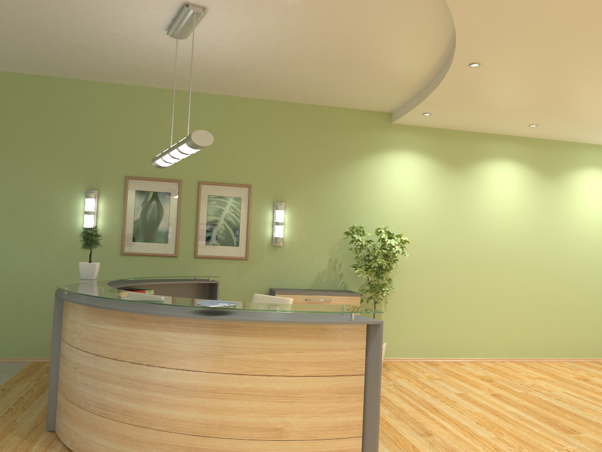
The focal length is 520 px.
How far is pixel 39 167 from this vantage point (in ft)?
21.0

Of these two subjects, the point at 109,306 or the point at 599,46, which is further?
the point at 599,46

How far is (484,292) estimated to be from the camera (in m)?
7.63

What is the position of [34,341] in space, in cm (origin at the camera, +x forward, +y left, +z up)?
(632, 323, -139)

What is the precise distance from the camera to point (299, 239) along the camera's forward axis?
7.06 metres

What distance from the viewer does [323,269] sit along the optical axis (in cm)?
712

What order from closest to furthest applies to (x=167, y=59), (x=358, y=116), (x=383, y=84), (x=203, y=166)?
(x=167, y=59), (x=383, y=84), (x=203, y=166), (x=358, y=116)

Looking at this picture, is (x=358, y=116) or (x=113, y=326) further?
(x=358, y=116)

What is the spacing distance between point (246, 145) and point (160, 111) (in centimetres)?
118

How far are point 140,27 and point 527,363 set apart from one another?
6739mm

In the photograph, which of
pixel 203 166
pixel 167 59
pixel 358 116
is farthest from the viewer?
pixel 358 116

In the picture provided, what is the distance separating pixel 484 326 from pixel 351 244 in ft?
7.68

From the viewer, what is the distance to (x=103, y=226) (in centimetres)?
653

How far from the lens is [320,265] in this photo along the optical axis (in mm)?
7112

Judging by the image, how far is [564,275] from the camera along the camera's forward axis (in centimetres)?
792

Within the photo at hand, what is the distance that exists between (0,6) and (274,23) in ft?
7.86

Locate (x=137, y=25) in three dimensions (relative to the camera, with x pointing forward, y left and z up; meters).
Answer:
(4.81, 1.50, 1.85)

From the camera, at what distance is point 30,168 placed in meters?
6.38

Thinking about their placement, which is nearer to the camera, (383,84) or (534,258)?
(383,84)

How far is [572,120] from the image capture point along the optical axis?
6805 millimetres

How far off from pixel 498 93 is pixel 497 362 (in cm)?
391

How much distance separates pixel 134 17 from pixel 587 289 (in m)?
7.34

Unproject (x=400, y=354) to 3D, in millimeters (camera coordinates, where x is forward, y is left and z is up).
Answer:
(7317, -1398, -1803)
